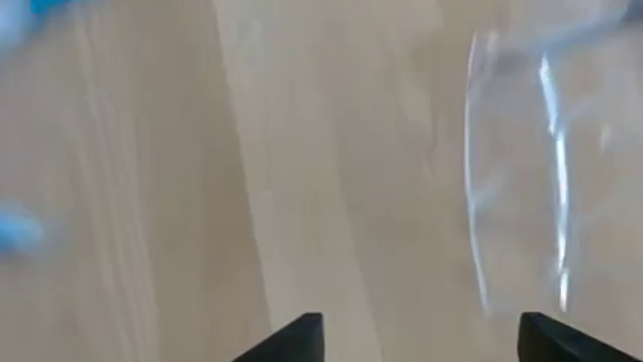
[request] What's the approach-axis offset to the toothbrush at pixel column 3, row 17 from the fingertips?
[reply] 15.9 cm
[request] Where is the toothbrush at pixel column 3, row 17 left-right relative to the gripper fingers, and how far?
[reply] left by 18.7 cm
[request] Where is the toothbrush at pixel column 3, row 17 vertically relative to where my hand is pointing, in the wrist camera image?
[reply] up by 7.7 cm
